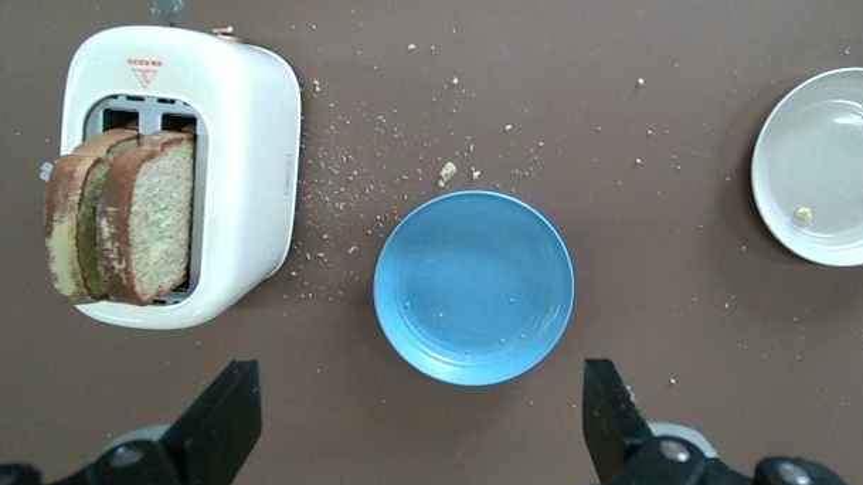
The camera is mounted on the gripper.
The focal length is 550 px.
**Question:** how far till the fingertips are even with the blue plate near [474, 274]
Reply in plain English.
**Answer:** Approximately 0.389 m.

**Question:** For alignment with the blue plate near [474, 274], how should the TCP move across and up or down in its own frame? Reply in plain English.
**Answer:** You'd move 0.025 m to the right and 0.085 m down.

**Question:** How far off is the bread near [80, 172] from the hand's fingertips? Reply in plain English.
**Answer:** 0.282 m away.

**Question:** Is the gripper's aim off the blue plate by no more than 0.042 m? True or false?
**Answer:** False.

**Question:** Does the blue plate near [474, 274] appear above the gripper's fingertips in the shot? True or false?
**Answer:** True.

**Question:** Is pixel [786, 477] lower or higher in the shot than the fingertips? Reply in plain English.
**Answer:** In the shot, pixel [786, 477] appears lower than the fingertips.

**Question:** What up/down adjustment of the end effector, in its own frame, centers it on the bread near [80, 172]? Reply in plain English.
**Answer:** For the arm to point straight at the bread near [80, 172], its up/down shift in gripper coordinates is 0.042 m up.

